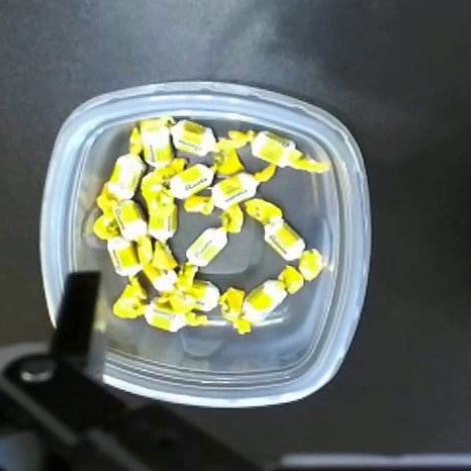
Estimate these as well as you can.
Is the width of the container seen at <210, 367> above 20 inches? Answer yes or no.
no

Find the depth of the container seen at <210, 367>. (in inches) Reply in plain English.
It's about 18 inches away.

